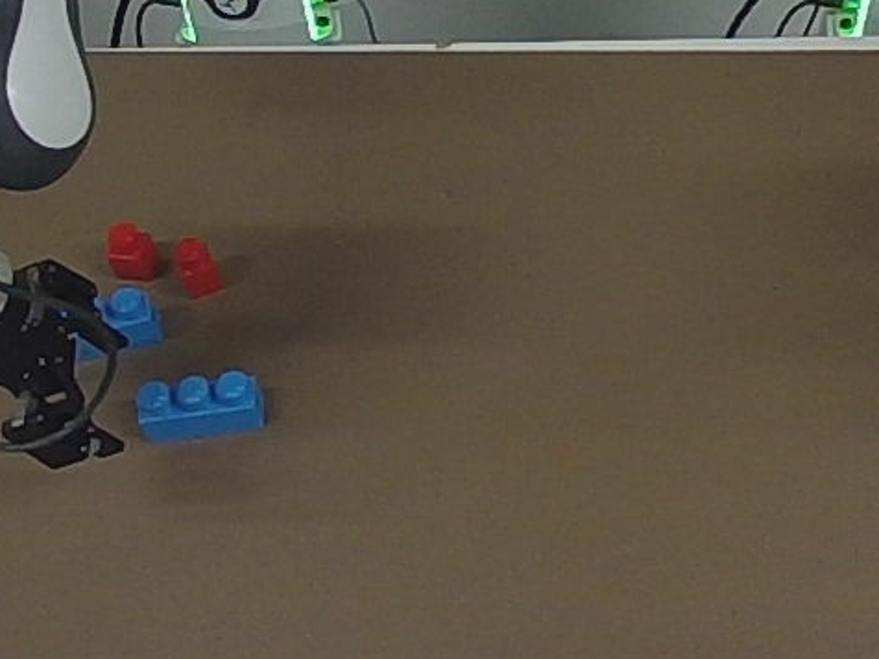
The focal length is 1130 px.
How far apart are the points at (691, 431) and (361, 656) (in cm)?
32.3
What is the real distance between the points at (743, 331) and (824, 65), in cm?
36.4
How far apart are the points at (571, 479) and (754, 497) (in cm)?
15.3
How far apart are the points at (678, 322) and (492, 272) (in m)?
0.18
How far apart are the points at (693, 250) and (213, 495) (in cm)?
48.2
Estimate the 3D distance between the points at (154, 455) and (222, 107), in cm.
39.8
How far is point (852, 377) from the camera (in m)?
1.01
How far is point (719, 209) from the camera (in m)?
1.11
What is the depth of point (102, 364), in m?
1.00
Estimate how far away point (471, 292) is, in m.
1.05
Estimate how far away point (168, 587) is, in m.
0.89
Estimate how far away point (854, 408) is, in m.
0.99
